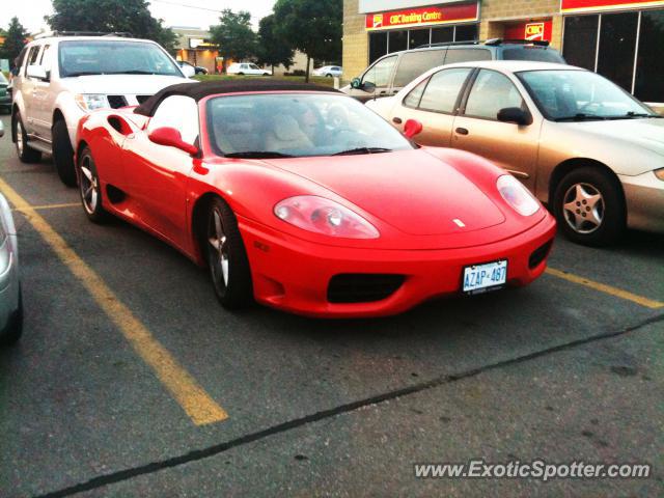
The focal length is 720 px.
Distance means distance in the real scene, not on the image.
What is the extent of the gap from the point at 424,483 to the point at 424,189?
1929mm

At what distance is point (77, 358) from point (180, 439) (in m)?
0.99

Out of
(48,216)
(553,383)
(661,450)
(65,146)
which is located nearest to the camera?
(661,450)

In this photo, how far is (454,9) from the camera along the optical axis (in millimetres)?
24062

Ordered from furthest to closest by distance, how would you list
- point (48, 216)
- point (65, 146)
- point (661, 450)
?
point (65, 146) > point (48, 216) > point (661, 450)

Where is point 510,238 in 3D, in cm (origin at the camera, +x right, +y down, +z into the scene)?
(94, -6, 381)

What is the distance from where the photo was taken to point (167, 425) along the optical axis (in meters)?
2.84

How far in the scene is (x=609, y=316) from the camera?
4.06m

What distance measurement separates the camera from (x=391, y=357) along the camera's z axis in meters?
3.50

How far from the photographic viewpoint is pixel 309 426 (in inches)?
112

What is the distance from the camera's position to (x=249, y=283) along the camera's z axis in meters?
3.92

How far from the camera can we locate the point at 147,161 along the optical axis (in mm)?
4941

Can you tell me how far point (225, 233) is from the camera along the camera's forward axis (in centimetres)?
392

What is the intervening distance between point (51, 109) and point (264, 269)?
5685 mm

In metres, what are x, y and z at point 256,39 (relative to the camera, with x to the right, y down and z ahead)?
(-8.12, -22.57, 78.19)

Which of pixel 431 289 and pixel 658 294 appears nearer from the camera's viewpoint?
pixel 431 289

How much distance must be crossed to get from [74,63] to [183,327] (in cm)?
583

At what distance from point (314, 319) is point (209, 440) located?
134cm

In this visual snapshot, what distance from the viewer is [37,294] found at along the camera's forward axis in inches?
173

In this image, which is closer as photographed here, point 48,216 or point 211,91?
point 211,91

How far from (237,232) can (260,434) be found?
1.34 m

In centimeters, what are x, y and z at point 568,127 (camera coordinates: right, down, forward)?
(192, -99, 588)

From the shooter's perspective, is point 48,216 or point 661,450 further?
point 48,216
